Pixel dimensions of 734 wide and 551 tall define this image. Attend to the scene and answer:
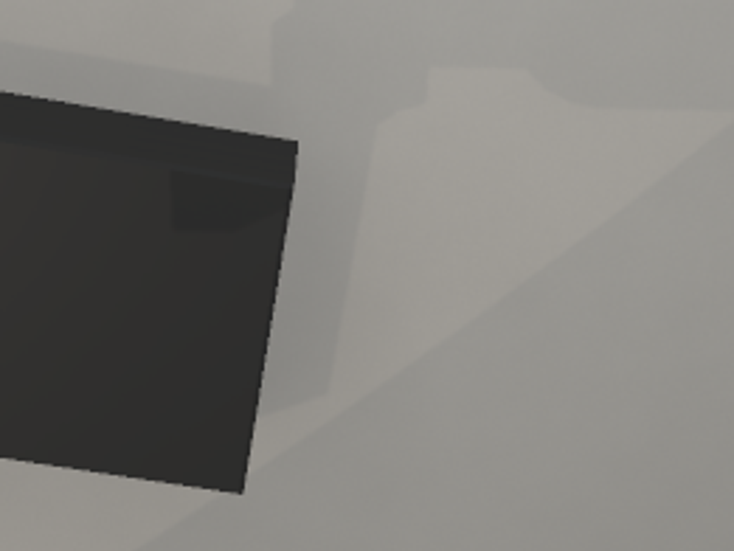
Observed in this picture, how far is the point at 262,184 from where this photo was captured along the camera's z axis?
207mm

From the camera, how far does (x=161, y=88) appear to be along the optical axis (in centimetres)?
23.3

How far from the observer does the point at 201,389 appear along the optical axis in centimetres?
21.7

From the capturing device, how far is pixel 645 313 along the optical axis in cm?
24.8

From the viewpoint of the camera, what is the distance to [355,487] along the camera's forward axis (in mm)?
257

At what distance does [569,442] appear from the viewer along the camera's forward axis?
25.5 centimetres

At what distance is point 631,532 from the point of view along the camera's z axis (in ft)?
0.86
